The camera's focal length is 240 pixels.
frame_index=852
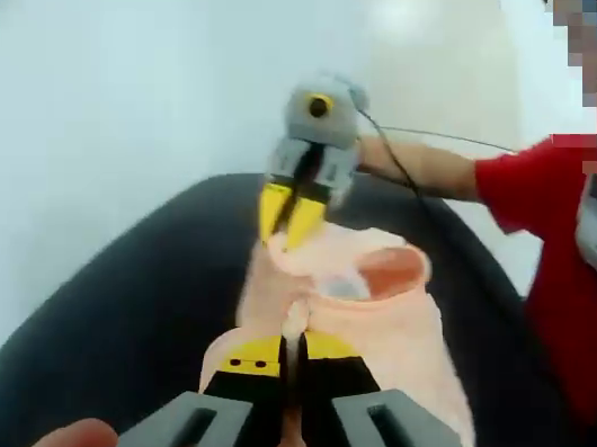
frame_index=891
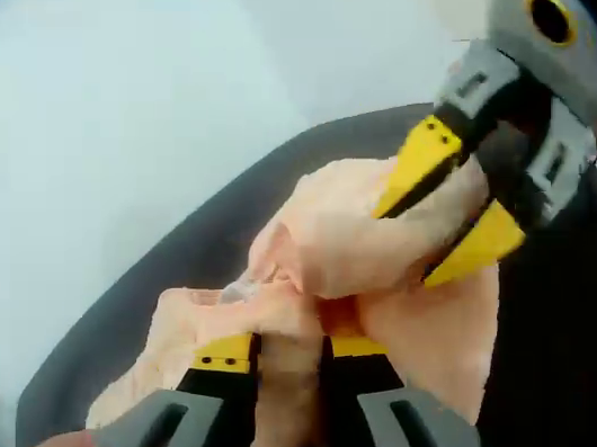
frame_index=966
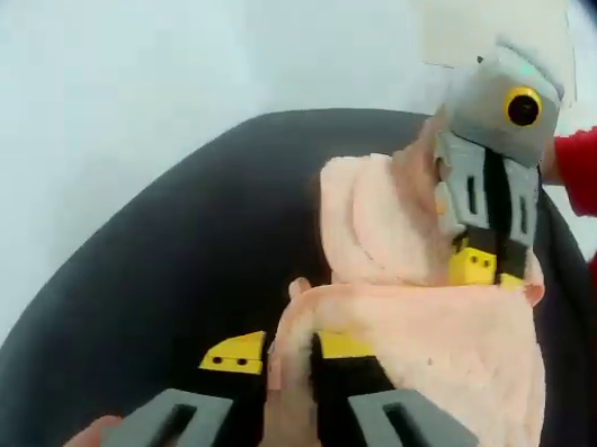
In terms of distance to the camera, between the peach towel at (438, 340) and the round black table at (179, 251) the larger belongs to the round black table.
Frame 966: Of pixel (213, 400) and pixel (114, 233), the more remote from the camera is pixel (114, 233).
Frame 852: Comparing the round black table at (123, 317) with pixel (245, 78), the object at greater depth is pixel (245, 78).
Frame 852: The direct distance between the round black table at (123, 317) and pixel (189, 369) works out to 5 inches.
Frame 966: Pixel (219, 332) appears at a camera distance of 6 inches.
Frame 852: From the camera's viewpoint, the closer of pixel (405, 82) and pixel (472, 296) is pixel (472, 296).
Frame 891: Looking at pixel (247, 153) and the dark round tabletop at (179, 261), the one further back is pixel (247, 153).
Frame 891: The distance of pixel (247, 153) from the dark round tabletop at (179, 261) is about 15 inches.
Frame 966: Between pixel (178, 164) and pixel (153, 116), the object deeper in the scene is pixel (178, 164).
